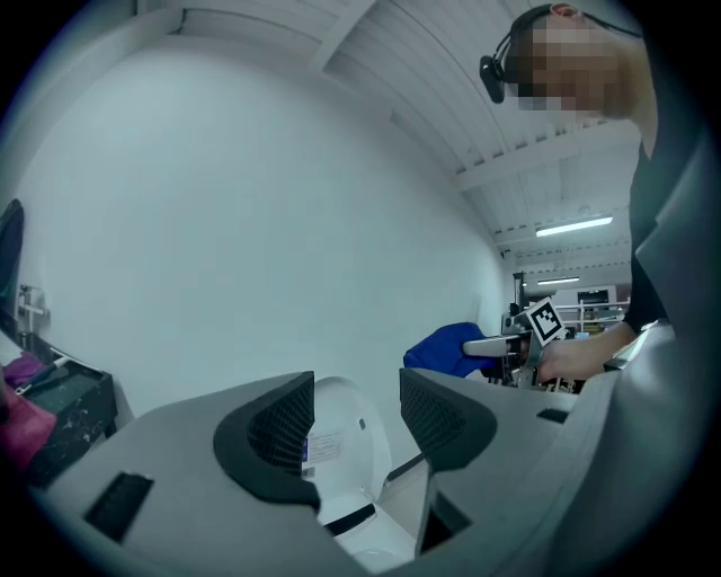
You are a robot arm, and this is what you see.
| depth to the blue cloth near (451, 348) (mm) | 278 |
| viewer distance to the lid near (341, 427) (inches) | 17.2 |
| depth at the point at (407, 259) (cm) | 85.5 |
